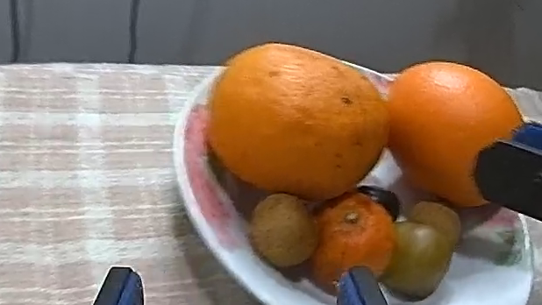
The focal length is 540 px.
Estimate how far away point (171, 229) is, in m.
0.223
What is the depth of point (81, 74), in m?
0.276
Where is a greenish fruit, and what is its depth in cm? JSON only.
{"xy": [418, 258], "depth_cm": 21.1}
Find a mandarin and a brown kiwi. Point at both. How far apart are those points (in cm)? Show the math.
Mandarin: at (353, 244), depth ≈ 20.0 cm
Brown kiwi: at (282, 231), depth ≈ 19.0 cm
Offset in the image plane ≈ 2.9 cm
Depth offset = 20.0 − 19.0 = 1.0 cm
Total distance = √(offset in the image plane² + depth offset²) = √(2.9² + 1.0²) = 3.1 cm
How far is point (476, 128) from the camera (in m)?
0.220
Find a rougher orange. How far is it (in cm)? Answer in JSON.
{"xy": [295, 122], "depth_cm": 18.7}
